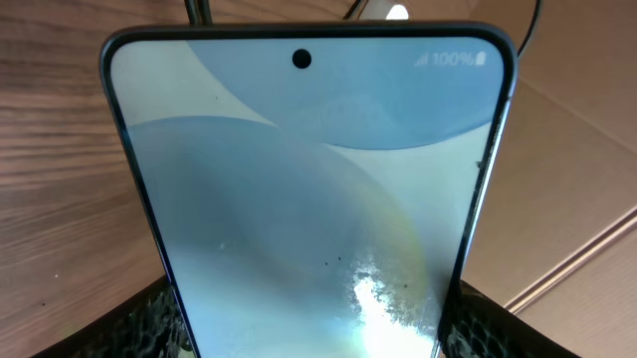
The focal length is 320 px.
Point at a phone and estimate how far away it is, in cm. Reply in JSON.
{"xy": [309, 199], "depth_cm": 7.2}
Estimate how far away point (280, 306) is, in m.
0.088
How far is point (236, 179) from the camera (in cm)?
7.0
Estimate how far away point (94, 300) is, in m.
0.270
